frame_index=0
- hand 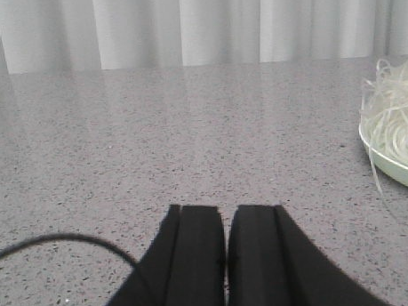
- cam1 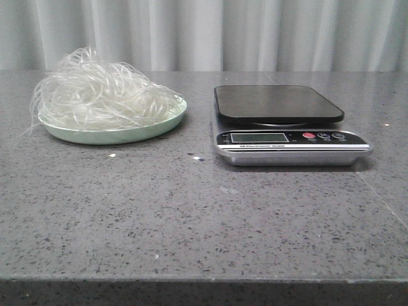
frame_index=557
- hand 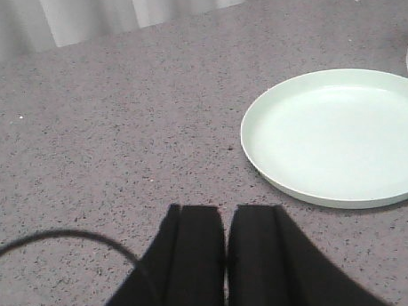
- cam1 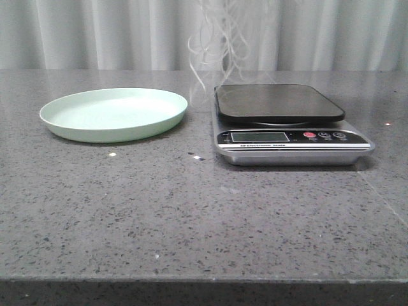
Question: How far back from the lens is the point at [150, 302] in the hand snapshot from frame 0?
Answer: 7.8 centimetres

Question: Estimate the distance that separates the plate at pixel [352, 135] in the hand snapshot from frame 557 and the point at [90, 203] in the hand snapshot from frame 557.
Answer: 24.3 centimetres

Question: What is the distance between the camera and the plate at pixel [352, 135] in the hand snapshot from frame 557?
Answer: 39.6 centimetres

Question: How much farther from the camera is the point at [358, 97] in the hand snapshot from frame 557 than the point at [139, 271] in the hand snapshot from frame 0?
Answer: 35.3 centimetres

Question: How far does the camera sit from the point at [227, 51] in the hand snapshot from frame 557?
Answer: 57.5 centimetres

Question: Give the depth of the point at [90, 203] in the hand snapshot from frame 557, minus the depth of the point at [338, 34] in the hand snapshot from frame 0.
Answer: -29.5 centimetres

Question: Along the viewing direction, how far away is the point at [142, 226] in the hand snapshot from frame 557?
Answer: 36.1 centimetres

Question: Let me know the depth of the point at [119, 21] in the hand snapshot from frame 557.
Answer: 69.4 centimetres

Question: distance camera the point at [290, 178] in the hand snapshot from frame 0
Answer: 33.8 centimetres

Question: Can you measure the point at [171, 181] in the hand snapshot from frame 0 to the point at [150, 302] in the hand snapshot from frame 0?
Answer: 26.9 centimetres

